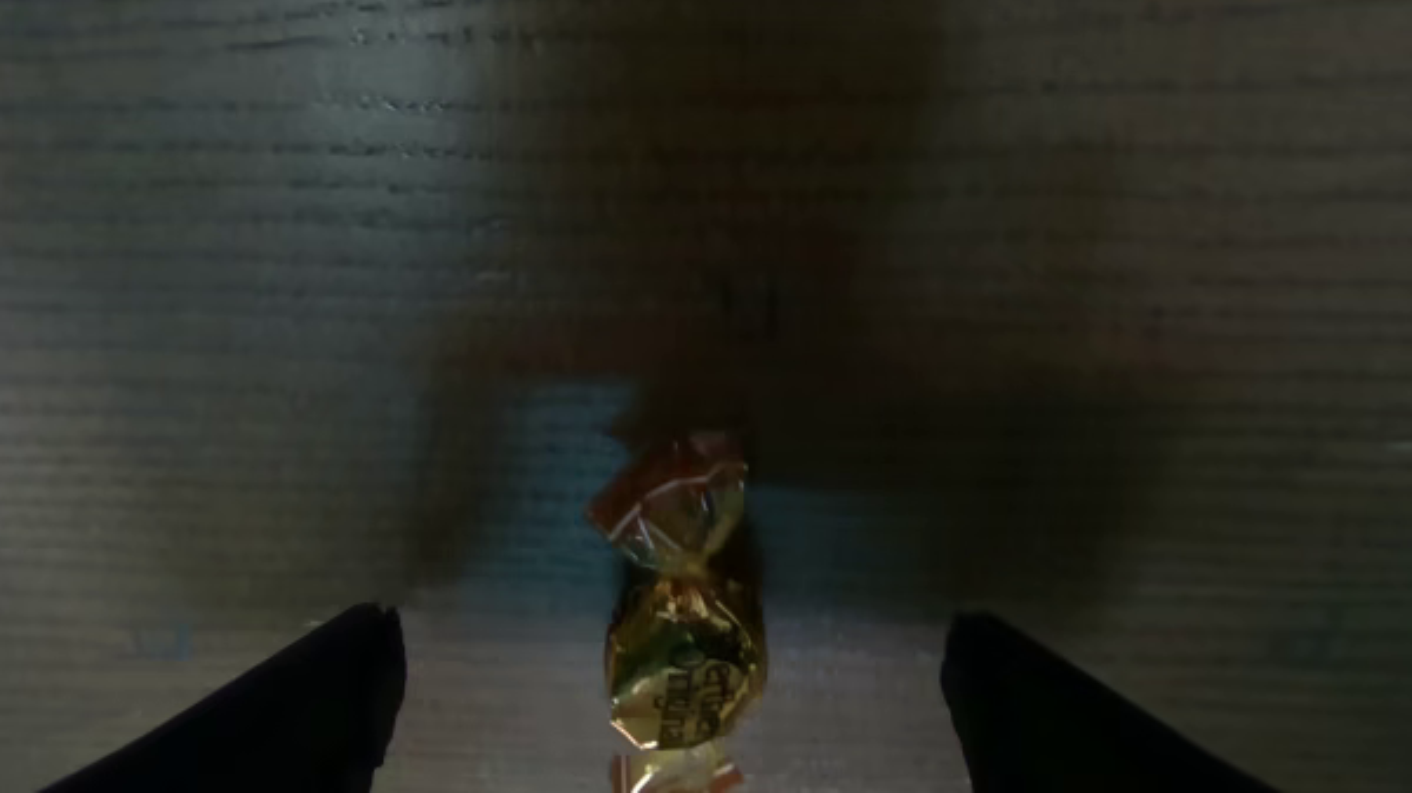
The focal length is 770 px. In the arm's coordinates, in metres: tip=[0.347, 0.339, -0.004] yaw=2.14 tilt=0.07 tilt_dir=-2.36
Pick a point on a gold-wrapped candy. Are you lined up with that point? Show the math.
Gold-wrapped candy: at (683, 629)
Going straight down, the gripper lands at: (685, 613)
Error right in the picture ≈ 0.000 m
Error up in the picture ≈ 0.006 m (measured parallel to the ground, though from here the point appears below the landing spot)
Picture right, in the arm's axes = (cos(yaw), sin(yaw)) = (cos(2.14), sin(2.14)) = (-0.539, 0.842)
Picture up, in the arm's axes = (-sin(yaw), cos(yaw)) = (-0.842, -0.539)
Move = error right × picture right + error up × picture up = 0.000 × (-0.539, 0.842) + 0.006 × (-0.842, -0.539) = (-0.005, -0.003) m
Target = tip + move = (0.347, 0.339) + (-0.005, -0.003) = (0.342, 0.336) m
Distance to move = √((-0.005)² + (-0.003)²) = 0.006 m
Lined up (within 0.02 m)? 0.006 < 0.02, so yes
